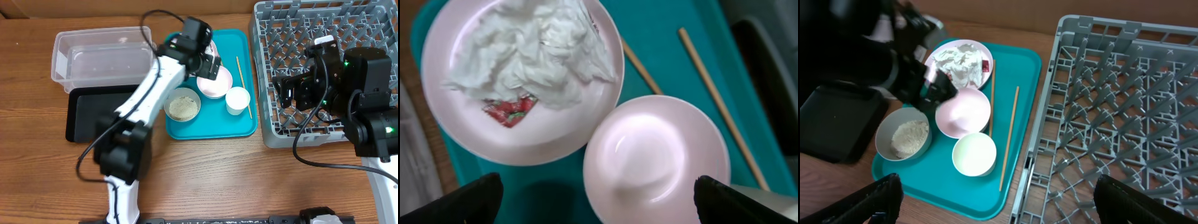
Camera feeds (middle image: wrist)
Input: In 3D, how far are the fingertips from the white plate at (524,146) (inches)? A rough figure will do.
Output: about 5 inches
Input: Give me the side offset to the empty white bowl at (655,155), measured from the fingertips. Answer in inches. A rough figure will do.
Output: 2 inches to the right
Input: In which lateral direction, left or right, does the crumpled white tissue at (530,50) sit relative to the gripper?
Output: left
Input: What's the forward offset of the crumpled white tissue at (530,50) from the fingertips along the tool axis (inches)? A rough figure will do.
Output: about 4 inches
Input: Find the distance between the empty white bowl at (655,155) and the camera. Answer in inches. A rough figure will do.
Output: about 8 inches
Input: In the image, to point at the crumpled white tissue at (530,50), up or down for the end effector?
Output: up
